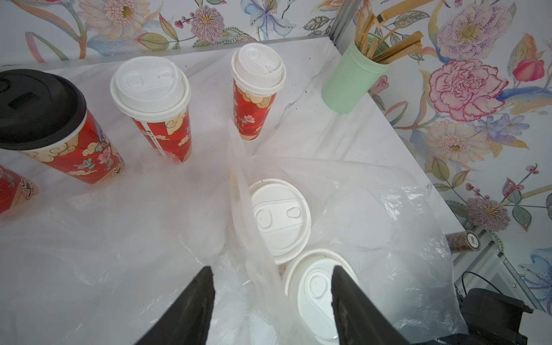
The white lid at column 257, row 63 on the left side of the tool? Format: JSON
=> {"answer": true}
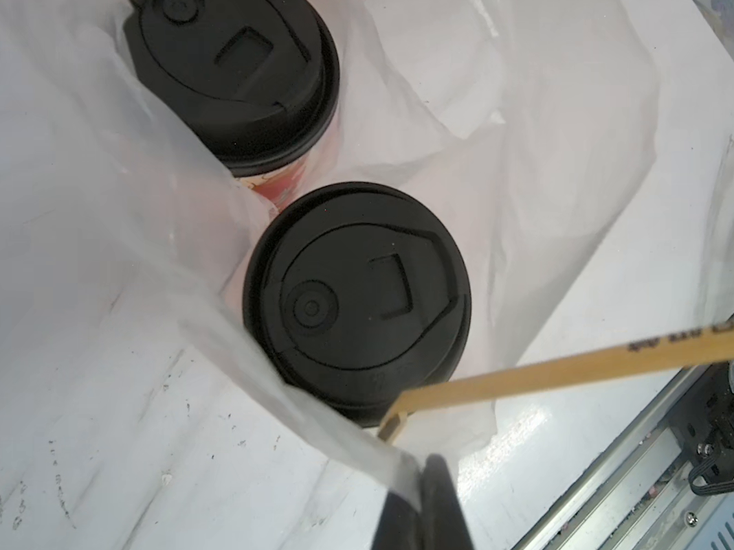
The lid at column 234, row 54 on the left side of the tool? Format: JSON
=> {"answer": true}
